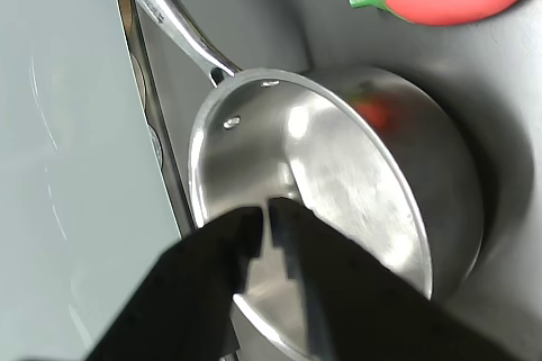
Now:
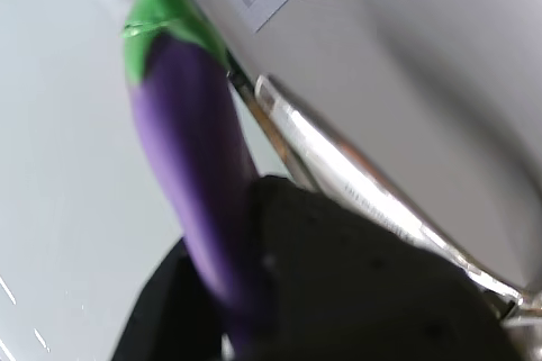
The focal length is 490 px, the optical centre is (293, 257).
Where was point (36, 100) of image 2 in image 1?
out of view
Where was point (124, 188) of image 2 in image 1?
out of view
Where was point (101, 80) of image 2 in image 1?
out of view
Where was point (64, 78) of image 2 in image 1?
out of view
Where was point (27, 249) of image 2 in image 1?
out of view
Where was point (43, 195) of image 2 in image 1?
out of view
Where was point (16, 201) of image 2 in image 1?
out of view
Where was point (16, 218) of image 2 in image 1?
out of view
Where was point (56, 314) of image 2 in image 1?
out of view
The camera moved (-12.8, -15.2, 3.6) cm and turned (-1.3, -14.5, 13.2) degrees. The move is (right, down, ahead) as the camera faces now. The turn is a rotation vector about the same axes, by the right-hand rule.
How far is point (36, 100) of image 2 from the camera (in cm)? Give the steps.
Match in image 1: out of view, so can't triangulate
Depth by eye ≈ 43.0 cm
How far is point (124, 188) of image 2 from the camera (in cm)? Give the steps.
Match in image 1: out of view, so can't triangulate
Depth by eye ≈ 47.5 cm
